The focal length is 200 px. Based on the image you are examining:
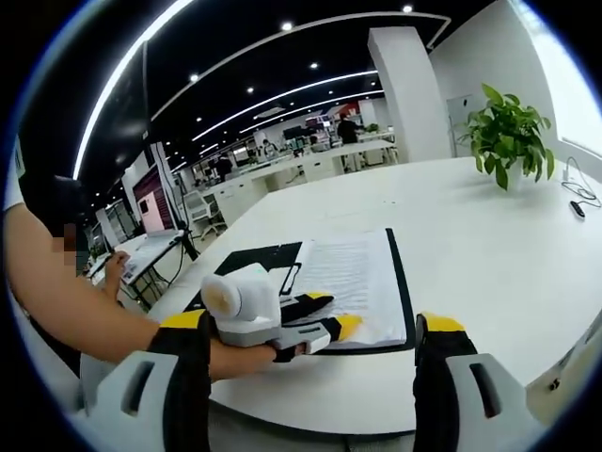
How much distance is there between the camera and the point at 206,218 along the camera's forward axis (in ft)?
10.010

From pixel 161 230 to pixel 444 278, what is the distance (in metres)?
0.830

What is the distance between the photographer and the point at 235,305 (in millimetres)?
143

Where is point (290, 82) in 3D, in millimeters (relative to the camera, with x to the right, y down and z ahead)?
(-474, -3729, 3973)

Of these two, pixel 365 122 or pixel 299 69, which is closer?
pixel 299 69

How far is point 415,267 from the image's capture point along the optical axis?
321mm

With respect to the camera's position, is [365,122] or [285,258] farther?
[365,122]

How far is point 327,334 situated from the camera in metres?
0.205

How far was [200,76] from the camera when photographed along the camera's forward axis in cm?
198.1

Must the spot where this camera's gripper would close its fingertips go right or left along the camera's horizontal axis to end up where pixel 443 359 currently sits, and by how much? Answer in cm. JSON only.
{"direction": "right", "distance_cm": 7.3}

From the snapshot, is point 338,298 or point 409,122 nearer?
point 338,298

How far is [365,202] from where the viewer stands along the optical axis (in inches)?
25.98

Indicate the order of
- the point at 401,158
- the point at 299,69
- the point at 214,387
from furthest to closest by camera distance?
the point at 299,69
the point at 401,158
the point at 214,387

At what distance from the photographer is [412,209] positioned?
1.703 ft

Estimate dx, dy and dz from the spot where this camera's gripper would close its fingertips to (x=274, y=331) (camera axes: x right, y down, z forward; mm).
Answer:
(-38, 37, 49)

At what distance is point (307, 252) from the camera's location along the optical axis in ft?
1.530

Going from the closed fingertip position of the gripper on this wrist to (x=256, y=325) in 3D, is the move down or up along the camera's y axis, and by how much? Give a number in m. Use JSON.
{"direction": "down", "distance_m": 0.024}

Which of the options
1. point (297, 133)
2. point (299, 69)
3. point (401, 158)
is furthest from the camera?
point (297, 133)

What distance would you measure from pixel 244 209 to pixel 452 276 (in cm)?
280.3

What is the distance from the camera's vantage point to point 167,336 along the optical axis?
0.091m

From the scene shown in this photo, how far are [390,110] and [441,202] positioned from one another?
9.215 feet

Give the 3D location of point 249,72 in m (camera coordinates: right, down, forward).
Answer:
(-1.208, -3.230, 2.958)

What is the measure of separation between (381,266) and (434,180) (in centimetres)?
57.6

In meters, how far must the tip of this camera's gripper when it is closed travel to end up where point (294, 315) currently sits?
0.141

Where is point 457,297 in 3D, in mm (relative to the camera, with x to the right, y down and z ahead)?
(227, 101, 228)

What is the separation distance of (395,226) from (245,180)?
254.7 centimetres

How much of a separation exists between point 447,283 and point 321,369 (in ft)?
0.771
